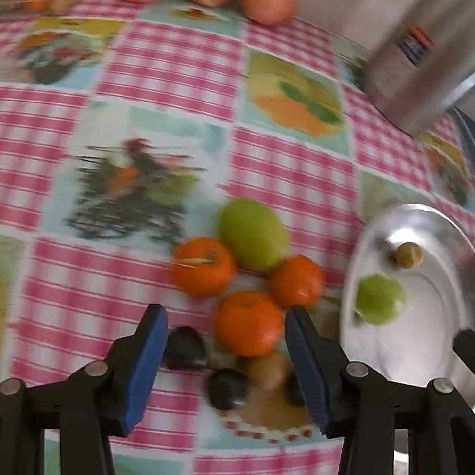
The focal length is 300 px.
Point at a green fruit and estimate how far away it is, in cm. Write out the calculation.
Location: (252, 230)
Opposite edges: (230, 200), (275, 266)
Size in the image = √((275 − 230)² + (266 − 200)²) = 80 px
Physical size ≈ 5.0 cm
Distance from the camera = focal length × physical size / size in the image = 300 × 5.0 / 80 = 18.8 cm
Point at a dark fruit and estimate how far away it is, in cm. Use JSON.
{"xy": [227, 386], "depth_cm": 15.9}
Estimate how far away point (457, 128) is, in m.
0.386
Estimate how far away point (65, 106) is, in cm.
20.9
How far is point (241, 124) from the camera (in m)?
0.247
